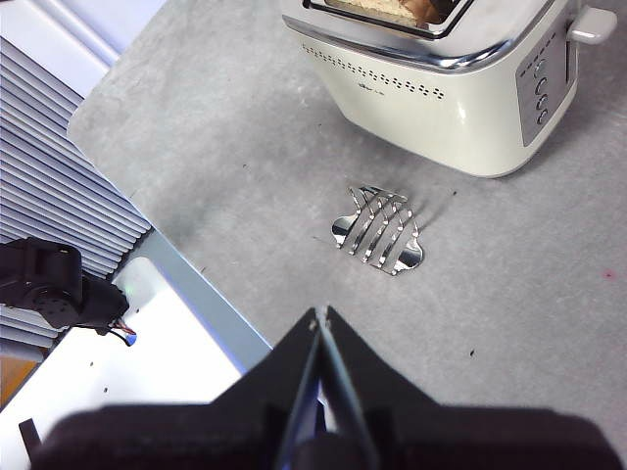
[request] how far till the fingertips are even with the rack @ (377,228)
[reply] Roughly 35.7 cm
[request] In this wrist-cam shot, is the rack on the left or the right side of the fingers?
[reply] Right
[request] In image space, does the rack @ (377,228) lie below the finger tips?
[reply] No
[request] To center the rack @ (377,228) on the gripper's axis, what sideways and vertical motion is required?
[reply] 6.3 cm right, then 10.1 cm down
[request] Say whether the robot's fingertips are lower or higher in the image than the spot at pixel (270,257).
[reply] Lower
